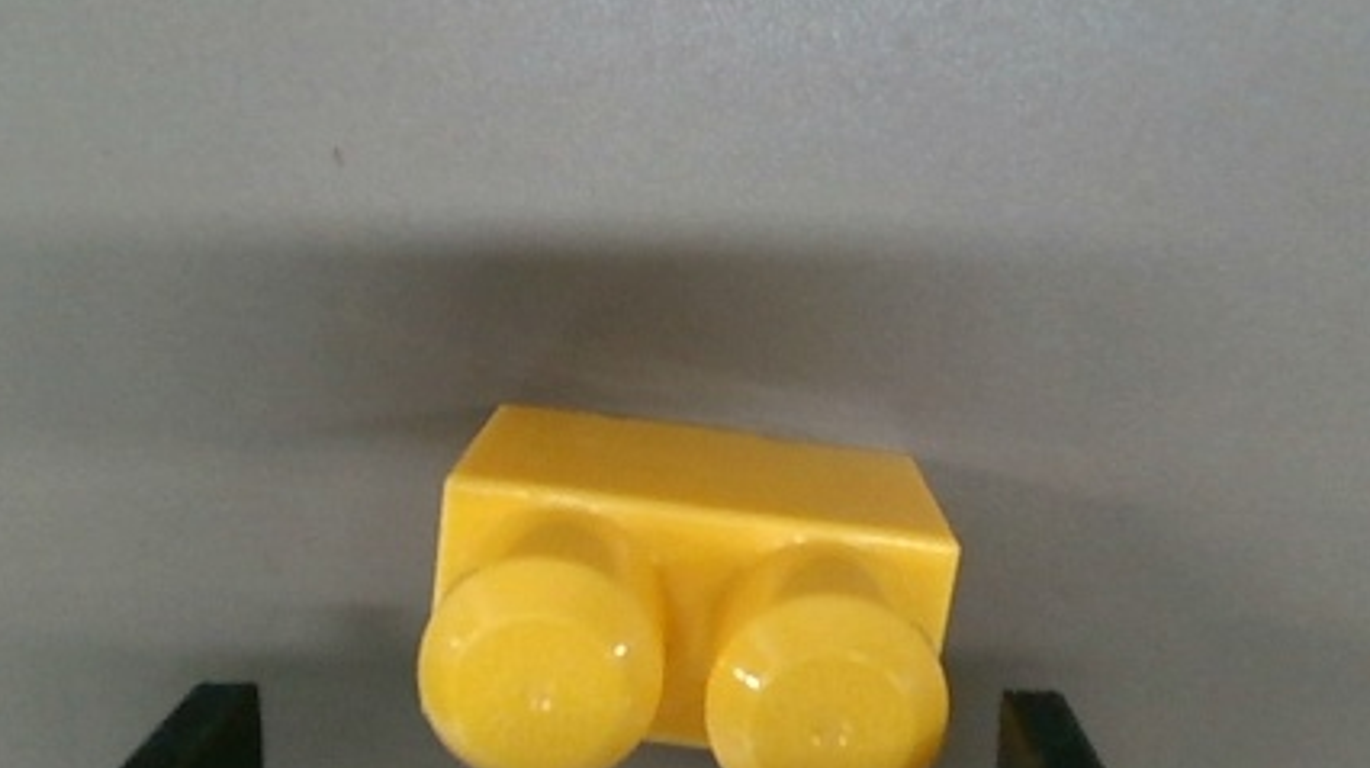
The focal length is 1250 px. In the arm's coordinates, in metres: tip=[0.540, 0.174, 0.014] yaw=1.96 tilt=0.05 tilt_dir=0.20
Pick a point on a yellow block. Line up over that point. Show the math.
Yellow block: pixel (689, 618)
Spot straight below the gripper: (646, 639)
Offset right in the picture: about 0.008 m
Offset up in the picture: about 0.019 m
Picture right, in the arm's axes = (cos(yaw), sin(yaw)) = (cos(1.96), sin(1.96)) = (-0.379, 0.925)
Picture up, in the arm's axes = (-sin(yaw), cos(yaw)) = (-0.925, -0.379)
Move = offset right * picture right + offset up * picture up = 0.008 * (-0.379, 0.925) + 0.019 * (-0.925, -0.379) = (-0.021, 0.000) m
Goal = tip + move = (0.540, 0.174) + (-0.021, 0.000) = (0.519, 0.174) m
Distance to move = sqrt((-0.021)^2 + 0.000^2) = 0.021 m
Already lined up (within 0.02 m)? 0.021 >= 0.02, so no
